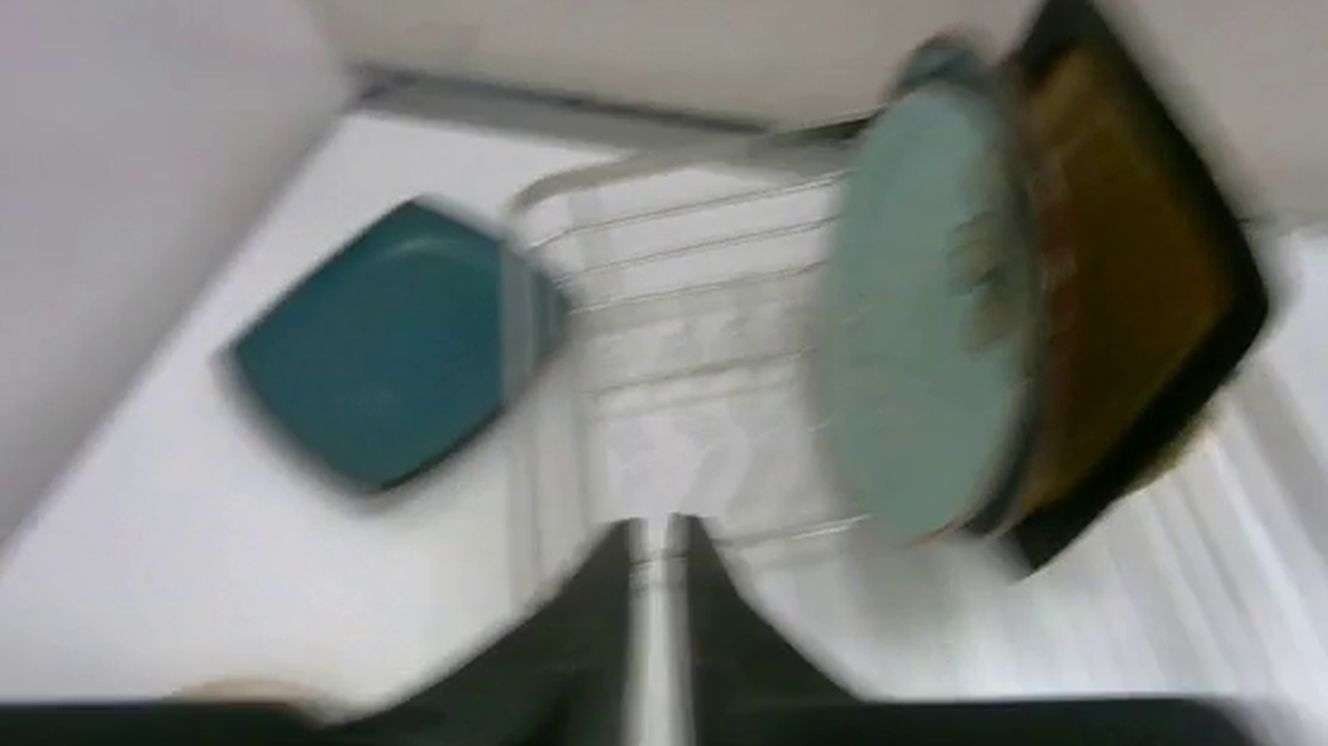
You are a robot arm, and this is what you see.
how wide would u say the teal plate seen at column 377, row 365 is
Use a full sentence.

The true width of the teal plate seen at column 377, row 365 is 17 cm.

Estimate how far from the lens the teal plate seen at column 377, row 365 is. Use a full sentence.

The estimated depth of the teal plate seen at column 377, row 365 from the camera is 56 cm.

